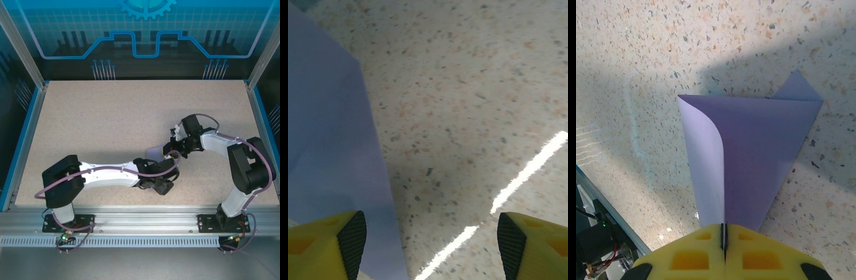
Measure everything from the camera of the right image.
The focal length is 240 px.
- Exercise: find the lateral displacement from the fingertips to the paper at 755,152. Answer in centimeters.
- About 1.3 centimeters right, I think.
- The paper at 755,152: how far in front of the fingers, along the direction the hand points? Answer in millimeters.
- Roughly 26 millimeters.
